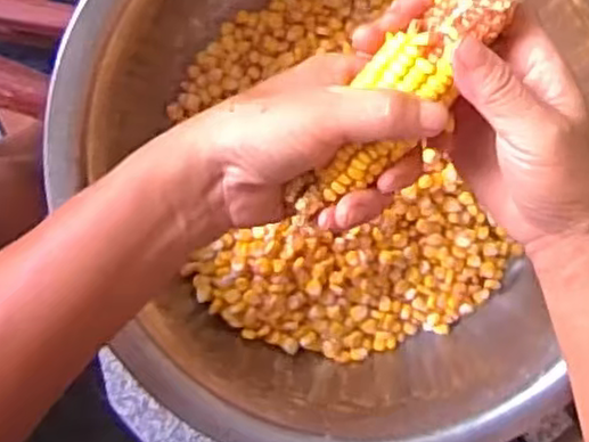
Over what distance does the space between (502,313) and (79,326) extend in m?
0.277

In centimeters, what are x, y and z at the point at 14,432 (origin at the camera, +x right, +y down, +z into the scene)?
(-12.4, 9.4, 37.7)

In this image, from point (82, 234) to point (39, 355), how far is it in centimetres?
5.6

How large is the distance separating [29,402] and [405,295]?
0.240m

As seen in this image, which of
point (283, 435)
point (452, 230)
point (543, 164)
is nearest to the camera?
point (543, 164)

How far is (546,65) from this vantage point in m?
0.355

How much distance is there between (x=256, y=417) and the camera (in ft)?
1.416

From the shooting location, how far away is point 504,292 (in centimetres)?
51.4

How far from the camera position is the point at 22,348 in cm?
35.5

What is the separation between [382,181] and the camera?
37.7cm

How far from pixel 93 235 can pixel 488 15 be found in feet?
0.677

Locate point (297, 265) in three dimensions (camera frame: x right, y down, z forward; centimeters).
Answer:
(0.4, 2.7, 48.9)

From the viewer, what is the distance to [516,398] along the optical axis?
1.437 feet

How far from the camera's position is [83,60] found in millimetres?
400

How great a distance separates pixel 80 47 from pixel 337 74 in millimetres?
131

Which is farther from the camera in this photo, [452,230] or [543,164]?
[452,230]

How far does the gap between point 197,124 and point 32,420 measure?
155 mm

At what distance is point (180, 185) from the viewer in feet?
1.193

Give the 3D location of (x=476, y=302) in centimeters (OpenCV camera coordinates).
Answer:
(12.4, 5.4, 51.6)

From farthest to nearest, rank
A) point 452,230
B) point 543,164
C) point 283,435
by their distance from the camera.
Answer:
point 452,230 → point 283,435 → point 543,164

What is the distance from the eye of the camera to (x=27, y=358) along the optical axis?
0.359 m

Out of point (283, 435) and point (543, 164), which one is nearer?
point (543, 164)
